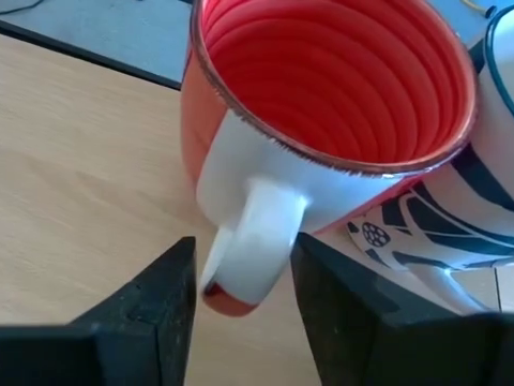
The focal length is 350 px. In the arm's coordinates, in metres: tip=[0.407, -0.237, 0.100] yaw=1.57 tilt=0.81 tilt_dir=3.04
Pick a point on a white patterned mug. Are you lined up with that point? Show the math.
White patterned mug: at (511, 140)
Spot straight below the gripper: (244, 252)
Gap right in the image ≈ 0.071 m
Gap up in the image ≈ 0.025 m
Image right, in the arm's axes = (cos(yaw), sin(yaw)) = (cos(1.57), sin(1.57)) = (0.001, 1.000)
Image up, in the arm's axes = (-sin(yaw), cos(yaw)) = (-1.000, 0.001)
Move = gap right × image right + gap up × image up = 0.071 × (0.001, 1.000) + 0.025 × (-1.000, 0.001) = (-0.025, 0.071) m
Target = tip + move = (0.407, -0.237) + (-0.025, 0.071) = (0.382, -0.166) m
Length of the move = √((-0.025)² + 0.071²) = 0.075 m
Lined up (within 0.02 m)? 0.075 ≥ 0.02, so no
